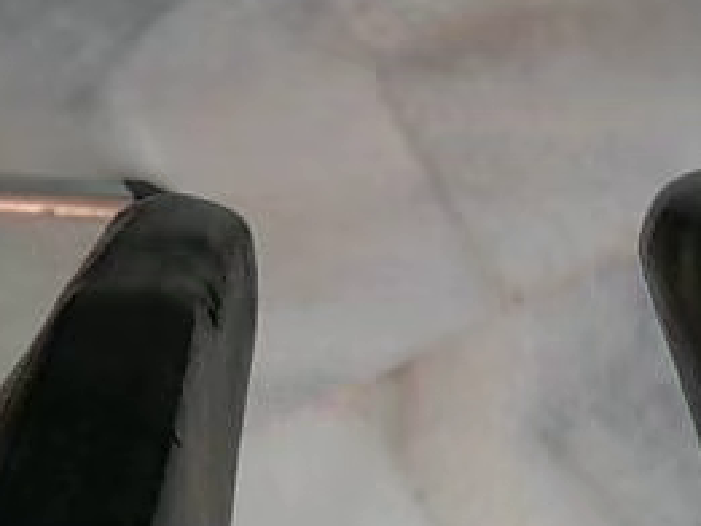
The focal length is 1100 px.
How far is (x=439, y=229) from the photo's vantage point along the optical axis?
0.677 meters

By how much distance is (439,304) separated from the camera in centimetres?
69.2

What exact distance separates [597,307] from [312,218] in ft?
0.607

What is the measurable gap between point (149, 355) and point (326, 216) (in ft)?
2.059

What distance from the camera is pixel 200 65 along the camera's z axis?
690 millimetres

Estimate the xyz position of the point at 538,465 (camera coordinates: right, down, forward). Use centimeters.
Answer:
(12.0, 12.8, 70.7)

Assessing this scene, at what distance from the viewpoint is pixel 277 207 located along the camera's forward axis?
703 millimetres

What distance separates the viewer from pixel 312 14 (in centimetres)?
65.9

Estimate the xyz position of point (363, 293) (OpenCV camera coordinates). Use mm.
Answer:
(9, 19, 703)

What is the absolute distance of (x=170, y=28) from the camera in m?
0.688

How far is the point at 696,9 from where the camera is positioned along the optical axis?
1.958 ft

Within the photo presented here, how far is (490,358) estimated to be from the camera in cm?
69.3

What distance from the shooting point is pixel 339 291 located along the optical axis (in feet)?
2.322

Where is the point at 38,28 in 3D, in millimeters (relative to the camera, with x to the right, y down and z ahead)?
(-206, -156, 720)
